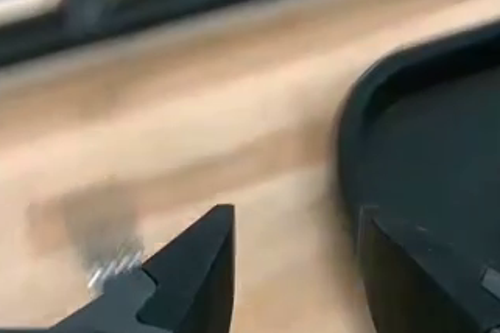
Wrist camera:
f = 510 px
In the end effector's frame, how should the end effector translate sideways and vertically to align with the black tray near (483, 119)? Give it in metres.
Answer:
Move 0.113m right and 0.027m down.
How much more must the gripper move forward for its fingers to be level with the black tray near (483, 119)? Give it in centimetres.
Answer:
16.6cm more.
